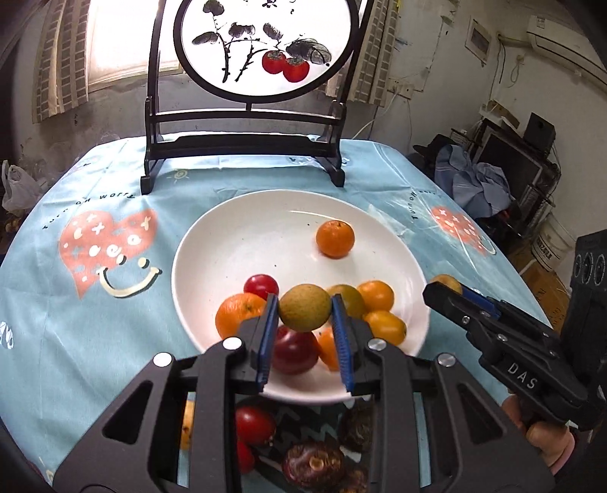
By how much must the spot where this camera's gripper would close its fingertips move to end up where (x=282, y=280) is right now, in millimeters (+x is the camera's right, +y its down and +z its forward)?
(-21, 6, 102)

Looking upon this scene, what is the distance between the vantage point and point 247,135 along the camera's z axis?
1.250 feet

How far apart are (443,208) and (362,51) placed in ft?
2.299

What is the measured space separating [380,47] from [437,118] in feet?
2.180

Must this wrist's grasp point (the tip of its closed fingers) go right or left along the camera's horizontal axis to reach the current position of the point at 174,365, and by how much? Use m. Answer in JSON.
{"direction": "left", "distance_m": 0.046}

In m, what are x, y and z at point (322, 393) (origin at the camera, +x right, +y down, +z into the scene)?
(0.013, 0.106, 0.137)

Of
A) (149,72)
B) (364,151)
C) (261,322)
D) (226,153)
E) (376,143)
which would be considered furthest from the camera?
(376,143)

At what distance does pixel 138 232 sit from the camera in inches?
9.36

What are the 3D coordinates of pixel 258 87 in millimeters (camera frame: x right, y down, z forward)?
(-74, -254, 322)

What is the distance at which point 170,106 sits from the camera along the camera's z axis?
2.431 ft

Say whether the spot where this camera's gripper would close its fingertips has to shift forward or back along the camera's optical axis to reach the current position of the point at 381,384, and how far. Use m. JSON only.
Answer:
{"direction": "back", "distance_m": 0.071}

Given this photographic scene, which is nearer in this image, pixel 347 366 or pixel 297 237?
pixel 347 366

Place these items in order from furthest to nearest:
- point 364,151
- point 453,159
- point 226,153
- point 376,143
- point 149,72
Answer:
point 453,159, point 376,143, point 364,151, point 226,153, point 149,72

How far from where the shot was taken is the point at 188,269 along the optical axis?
0.642ft

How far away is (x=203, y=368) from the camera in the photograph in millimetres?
64

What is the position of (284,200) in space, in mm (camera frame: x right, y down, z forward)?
(-25, -52, 303)

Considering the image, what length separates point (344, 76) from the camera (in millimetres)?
353

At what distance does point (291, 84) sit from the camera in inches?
12.78

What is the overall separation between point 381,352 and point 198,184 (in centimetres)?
34.6

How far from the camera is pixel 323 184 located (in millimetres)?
418

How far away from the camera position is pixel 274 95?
334 mm

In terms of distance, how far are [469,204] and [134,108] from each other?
5.009ft

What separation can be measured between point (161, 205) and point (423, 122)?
1.392 meters

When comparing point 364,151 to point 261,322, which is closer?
point 261,322

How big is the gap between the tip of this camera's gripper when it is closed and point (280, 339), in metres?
0.041

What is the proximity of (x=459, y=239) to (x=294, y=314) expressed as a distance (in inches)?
14.93

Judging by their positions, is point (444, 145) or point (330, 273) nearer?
point (330, 273)
